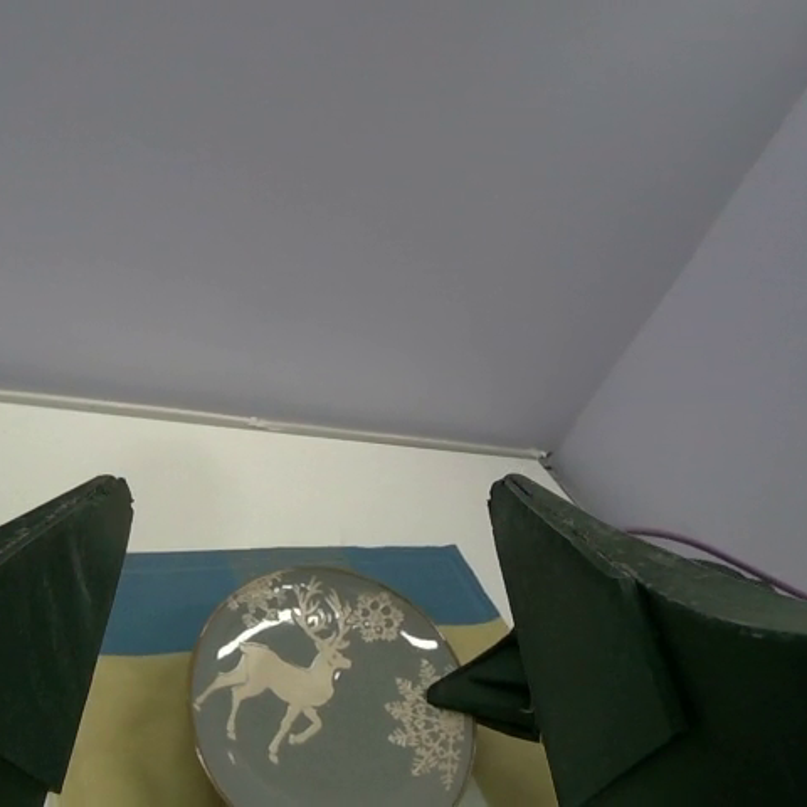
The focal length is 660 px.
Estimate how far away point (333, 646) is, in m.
0.517
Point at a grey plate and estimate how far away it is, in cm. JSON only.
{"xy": [315, 664], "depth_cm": 50.3}
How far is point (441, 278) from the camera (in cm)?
83.9
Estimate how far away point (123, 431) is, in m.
0.748
